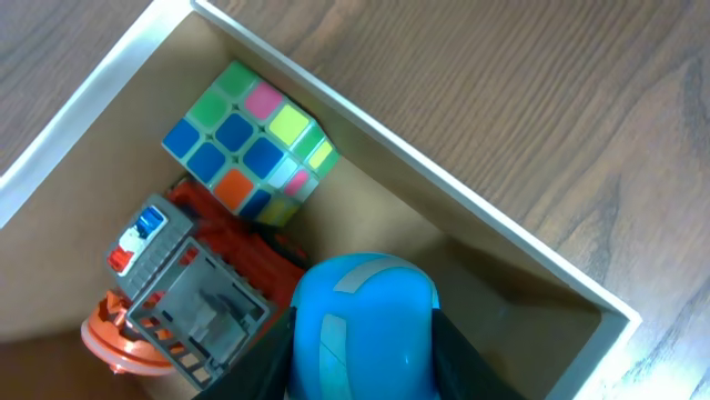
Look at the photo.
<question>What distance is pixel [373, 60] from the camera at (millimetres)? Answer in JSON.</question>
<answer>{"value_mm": 225}</answer>
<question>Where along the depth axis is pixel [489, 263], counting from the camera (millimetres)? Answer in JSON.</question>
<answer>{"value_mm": 170}</answer>
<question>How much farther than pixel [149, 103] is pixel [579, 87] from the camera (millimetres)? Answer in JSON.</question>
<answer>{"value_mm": 53}</answer>
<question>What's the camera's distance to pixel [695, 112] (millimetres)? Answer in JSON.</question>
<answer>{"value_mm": 192}</answer>
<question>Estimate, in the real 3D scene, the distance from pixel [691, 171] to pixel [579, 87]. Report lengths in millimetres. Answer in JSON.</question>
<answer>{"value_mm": 71}</answer>
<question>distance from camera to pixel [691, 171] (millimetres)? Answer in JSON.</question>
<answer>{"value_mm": 187}</answer>
